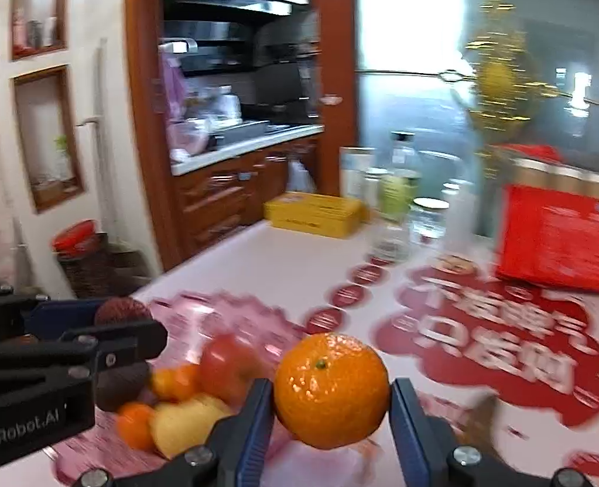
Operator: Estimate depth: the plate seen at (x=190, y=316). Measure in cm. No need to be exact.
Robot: 40
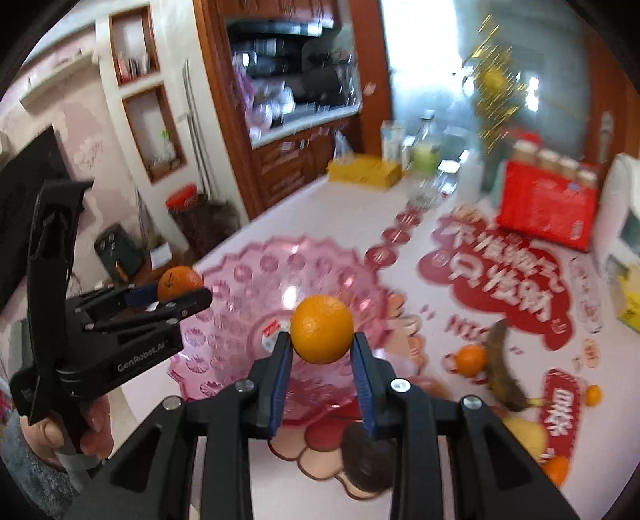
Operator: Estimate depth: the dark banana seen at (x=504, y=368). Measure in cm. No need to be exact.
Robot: 21
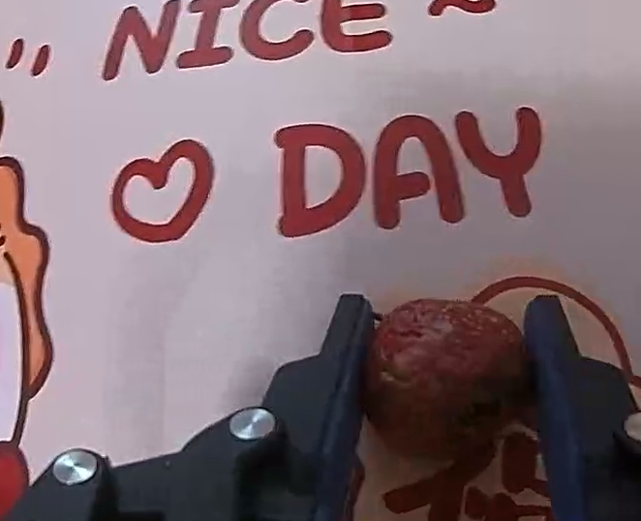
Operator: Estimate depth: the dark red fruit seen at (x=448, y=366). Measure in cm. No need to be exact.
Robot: 10
